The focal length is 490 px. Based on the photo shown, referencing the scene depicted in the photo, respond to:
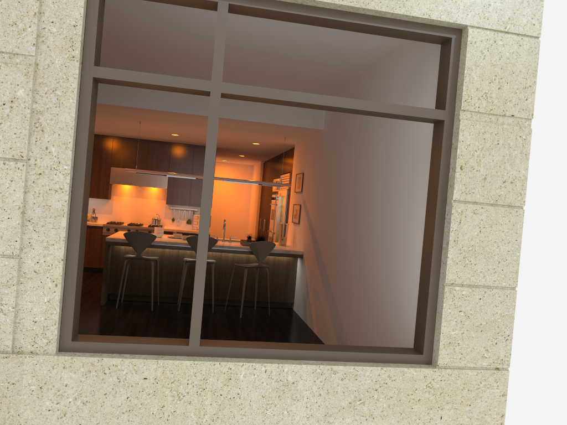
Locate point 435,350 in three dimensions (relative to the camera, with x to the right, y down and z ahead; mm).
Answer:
(988, 894, 3192)

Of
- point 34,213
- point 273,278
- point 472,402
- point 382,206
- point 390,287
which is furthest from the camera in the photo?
point 273,278

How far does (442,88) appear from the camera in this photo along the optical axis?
326cm

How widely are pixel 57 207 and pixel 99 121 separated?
5212 millimetres

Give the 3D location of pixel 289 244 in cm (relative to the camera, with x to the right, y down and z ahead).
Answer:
(10, 52, 808)

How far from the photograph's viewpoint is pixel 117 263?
6884mm

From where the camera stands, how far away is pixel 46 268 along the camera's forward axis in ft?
9.10

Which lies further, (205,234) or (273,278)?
(273,278)

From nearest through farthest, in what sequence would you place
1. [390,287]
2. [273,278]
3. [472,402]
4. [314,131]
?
[472,402]
[390,287]
[314,131]
[273,278]

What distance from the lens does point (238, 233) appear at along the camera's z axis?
45.0ft

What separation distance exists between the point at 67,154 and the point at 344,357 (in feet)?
6.78

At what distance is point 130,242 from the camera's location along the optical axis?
6.44 m

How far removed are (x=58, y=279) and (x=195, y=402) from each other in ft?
3.49

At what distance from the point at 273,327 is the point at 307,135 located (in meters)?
2.79

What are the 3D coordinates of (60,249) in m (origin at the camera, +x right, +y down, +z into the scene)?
(-1.27, 0.21, 2.78)

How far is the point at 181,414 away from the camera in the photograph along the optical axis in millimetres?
2885

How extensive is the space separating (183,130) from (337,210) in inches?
131

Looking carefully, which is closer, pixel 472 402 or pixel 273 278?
pixel 472 402

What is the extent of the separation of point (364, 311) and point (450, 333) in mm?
1384

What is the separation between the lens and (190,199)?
31.8 ft

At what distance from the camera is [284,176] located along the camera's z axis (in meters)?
9.26

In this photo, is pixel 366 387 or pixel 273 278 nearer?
pixel 366 387

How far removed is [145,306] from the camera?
672 centimetres
